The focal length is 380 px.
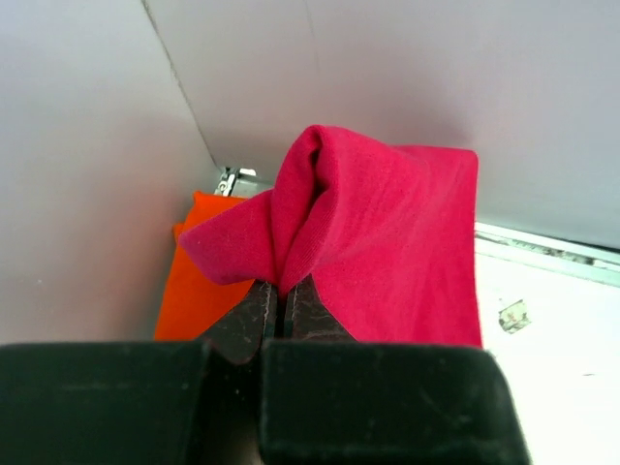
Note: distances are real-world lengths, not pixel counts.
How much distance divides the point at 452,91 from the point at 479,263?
0.169 m

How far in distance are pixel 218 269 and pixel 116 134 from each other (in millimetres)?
162

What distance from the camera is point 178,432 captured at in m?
0.034

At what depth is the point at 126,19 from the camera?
21.9cm

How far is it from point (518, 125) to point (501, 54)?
6.1cm

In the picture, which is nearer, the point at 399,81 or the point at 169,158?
the point at 399,81

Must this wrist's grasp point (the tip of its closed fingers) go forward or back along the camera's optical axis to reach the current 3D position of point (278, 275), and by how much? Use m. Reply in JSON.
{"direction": "back", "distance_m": 0.031}

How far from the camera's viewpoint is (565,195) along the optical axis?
303 mm

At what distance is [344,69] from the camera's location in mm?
240

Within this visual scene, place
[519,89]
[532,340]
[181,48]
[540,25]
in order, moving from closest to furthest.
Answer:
[540,25]
[519,89]
[181,48]
[532,340]

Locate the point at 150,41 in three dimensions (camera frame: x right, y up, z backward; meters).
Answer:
(-0.099, 0.127, -0.245)

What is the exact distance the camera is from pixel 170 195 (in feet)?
1.044

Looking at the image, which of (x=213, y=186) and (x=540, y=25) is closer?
(x=540, y=25)

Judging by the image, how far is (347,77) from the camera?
246 mm

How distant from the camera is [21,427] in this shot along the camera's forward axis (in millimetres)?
30

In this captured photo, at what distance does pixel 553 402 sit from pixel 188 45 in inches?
15.05

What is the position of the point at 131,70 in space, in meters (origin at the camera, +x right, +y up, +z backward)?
(-0.106, 0.103, -0.233)

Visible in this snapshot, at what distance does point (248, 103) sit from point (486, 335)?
0.271 metres

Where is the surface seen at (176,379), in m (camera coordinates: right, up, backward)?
(-0.011, -0.013, -0.034)

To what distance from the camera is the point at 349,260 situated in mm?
160

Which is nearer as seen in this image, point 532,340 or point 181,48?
point 181,48

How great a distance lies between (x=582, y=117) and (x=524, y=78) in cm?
5.0

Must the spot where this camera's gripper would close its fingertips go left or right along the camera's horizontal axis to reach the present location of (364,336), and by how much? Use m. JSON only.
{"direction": "right", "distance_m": 0.035}

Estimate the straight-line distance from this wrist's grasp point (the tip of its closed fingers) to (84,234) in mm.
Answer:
153

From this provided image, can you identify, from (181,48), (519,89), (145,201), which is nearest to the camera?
(519,89)

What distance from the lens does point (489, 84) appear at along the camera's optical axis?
0.736ft

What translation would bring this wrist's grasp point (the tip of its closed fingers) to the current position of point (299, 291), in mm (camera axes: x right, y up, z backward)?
(4, 0, 32)
